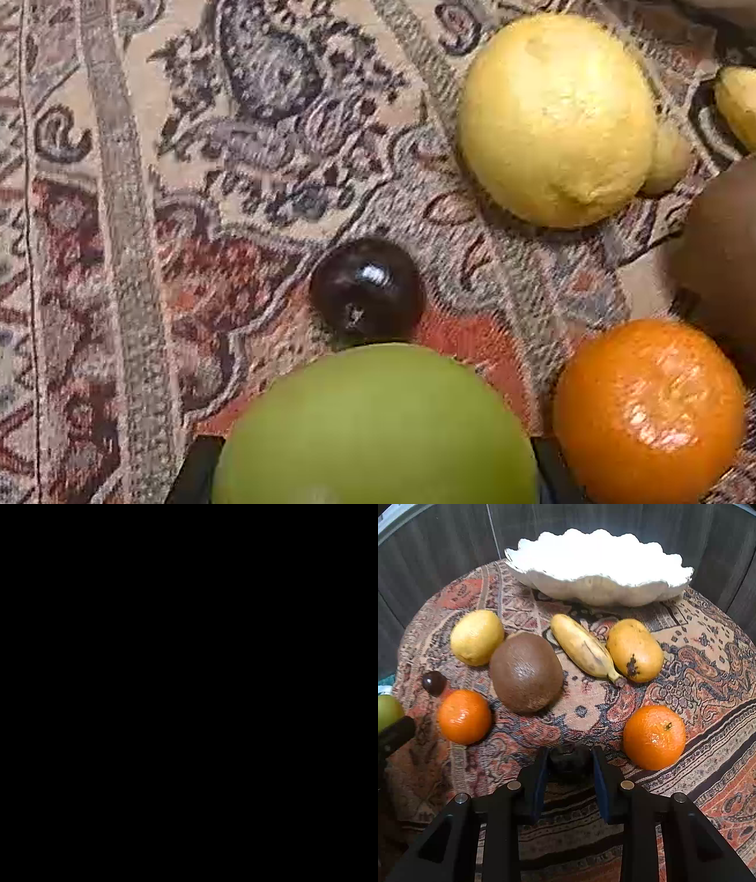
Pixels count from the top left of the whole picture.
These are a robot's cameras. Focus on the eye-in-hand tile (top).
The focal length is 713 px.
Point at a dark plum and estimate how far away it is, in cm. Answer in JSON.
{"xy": [366, 287], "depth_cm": 16.5}
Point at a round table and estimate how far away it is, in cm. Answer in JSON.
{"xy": [103, 134], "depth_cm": 20.7}
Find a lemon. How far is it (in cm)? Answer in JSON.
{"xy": [555, 123], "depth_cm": 16.4}
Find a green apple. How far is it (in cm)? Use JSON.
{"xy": [378, 499], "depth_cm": 8.7}
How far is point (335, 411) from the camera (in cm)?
9.4
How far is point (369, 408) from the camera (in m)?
0.094
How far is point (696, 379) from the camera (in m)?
0.144
